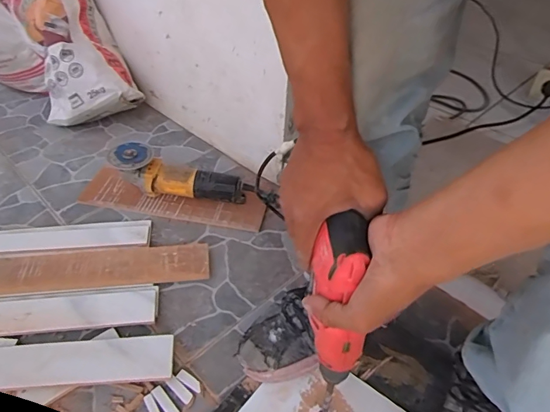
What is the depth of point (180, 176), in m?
0.858
